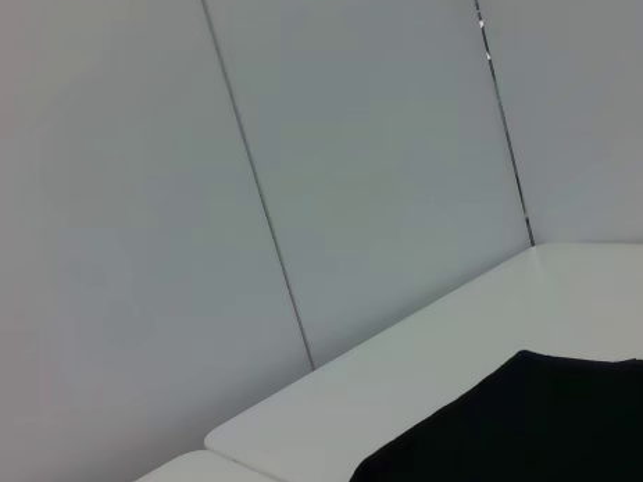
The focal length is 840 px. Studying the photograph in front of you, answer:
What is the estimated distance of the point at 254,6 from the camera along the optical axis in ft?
3.00

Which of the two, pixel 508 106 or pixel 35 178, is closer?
pixel 35 178

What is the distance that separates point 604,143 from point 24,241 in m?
0.67

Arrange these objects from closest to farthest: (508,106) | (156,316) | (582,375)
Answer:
(582,375) → (156,316) → (508,106)

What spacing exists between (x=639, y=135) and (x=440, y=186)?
0.24 m

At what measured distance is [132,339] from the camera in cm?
88.4

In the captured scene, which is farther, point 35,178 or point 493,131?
point 493,131

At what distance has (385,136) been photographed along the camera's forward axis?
3.357 ft

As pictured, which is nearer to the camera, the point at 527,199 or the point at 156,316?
the point at 156,316

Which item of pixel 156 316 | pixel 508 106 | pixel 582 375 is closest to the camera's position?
pixel 582 375

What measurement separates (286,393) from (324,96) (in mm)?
341

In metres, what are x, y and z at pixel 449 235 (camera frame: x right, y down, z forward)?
(0.164, -0.007, 1.092)

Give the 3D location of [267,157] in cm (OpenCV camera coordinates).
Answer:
(-6.1, -9.4, 94.4)

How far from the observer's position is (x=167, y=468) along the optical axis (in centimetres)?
83.6

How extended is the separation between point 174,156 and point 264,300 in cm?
19.8

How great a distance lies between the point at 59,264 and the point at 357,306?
0.37 metres

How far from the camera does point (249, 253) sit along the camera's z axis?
3.101 ft

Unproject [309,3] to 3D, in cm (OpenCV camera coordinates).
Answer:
(-1.4, -27.0, 94.8)

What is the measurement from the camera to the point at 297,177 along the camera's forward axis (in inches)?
38.08

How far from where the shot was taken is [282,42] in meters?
0.94

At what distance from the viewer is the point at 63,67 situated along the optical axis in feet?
2.68

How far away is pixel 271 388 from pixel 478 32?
0.51 meters

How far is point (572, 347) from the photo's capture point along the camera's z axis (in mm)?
835
